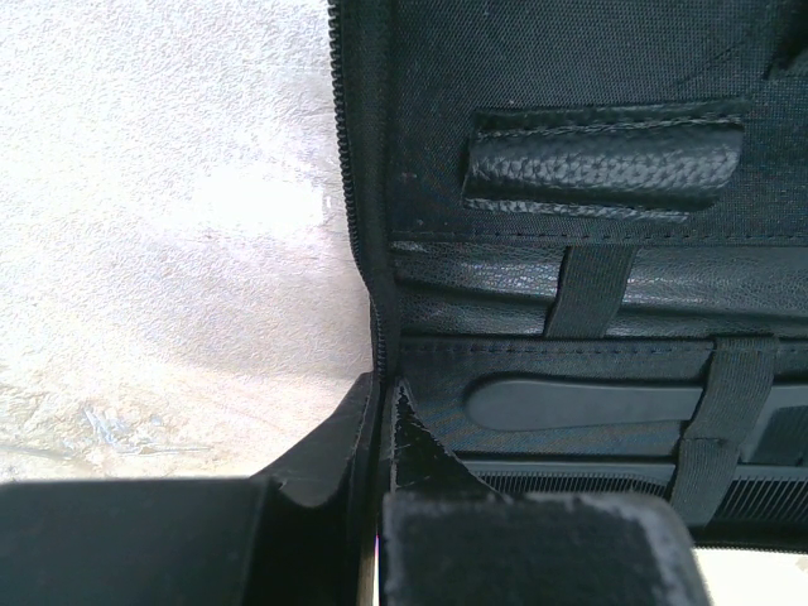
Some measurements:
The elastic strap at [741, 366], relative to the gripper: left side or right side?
right
